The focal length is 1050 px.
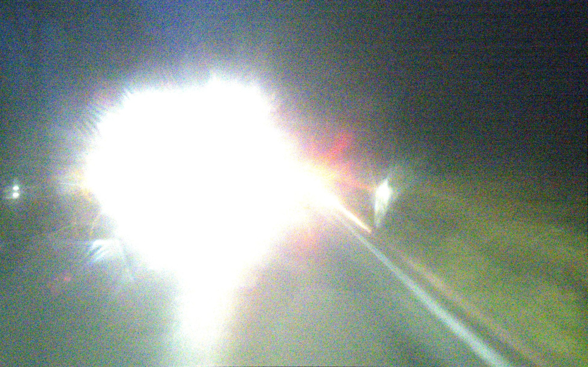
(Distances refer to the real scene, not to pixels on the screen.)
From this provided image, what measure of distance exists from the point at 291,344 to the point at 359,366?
3.80ft

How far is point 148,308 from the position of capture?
37.2 ft

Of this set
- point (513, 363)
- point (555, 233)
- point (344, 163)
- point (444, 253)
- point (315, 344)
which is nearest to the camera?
point (513, 363)

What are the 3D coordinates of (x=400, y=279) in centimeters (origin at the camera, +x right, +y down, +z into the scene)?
(151, 137, 1460)

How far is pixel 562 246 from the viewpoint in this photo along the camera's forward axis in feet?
49.8

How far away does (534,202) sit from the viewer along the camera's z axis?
87.2 ft

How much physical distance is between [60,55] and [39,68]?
3.71ft

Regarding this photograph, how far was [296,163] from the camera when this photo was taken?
1114 inches

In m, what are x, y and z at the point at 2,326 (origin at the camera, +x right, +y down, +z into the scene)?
(-2.82, 1.42, 10.21)

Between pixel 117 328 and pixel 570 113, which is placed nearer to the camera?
pixel 117 328

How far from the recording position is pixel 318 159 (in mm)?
28370

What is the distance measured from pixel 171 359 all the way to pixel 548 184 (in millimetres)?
22431

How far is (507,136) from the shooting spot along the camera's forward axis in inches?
1393

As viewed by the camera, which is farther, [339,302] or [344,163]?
[344,163]

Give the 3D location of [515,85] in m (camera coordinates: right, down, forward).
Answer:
(7.90, -3.33, 37.08)

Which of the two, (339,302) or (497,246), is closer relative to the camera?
(339,302)

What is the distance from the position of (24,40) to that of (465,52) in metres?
20.0

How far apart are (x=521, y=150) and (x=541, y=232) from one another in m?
14.7

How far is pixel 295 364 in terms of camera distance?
820 cm

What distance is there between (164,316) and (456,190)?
62.4ft

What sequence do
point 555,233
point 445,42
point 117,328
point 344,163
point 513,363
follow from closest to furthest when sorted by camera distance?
point 513,363
point 117,328
point 555,233
point 344,163
point 445,42

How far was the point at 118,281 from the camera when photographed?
516 inches

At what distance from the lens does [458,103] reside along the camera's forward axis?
3954 centimetres
